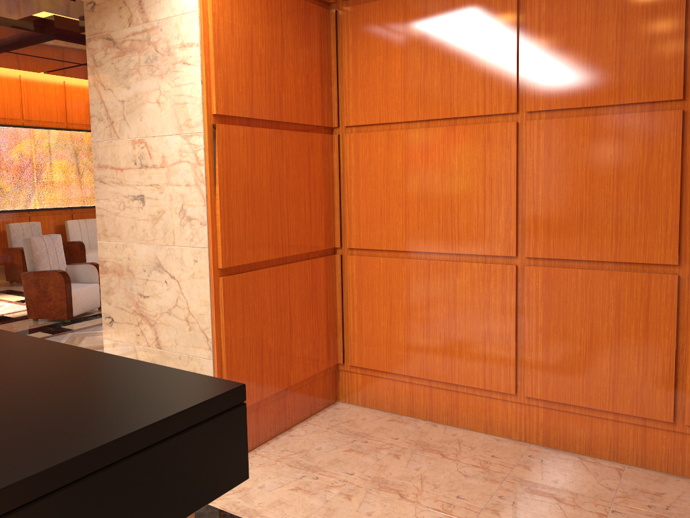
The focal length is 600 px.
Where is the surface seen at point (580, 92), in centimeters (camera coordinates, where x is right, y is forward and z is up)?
(122, 310, 74)

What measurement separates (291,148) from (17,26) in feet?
17.1

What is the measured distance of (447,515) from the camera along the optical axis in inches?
108

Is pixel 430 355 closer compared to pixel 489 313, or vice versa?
pixel 489 313

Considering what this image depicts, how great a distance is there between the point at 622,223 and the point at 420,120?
1288 mm

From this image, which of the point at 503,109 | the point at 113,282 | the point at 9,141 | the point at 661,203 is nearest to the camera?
the point at 661,203

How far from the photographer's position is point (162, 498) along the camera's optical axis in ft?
3.24

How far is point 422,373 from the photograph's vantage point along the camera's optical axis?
375 cm

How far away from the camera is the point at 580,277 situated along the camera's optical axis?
3.18 m

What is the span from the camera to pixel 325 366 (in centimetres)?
397

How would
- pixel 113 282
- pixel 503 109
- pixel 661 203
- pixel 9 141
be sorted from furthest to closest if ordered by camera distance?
pixel 9 141
pixel 113 282
pixel 503 109
pixel 661 203

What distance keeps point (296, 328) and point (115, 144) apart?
1523mm

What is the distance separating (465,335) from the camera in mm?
3569

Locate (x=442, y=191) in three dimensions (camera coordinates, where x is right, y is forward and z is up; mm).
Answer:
(583, 3573, 258)

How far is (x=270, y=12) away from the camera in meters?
3.40

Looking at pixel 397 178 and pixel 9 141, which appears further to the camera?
pixel 9 141

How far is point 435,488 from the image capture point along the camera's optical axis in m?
2.97

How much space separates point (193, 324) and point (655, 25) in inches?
110

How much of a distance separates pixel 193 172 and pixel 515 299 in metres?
1.91

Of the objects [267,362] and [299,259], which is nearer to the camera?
[267,362]

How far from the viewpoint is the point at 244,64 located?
10.6 ft

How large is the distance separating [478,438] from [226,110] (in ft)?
7.76

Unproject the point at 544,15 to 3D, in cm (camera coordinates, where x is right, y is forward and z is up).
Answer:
(106, 317, 116)
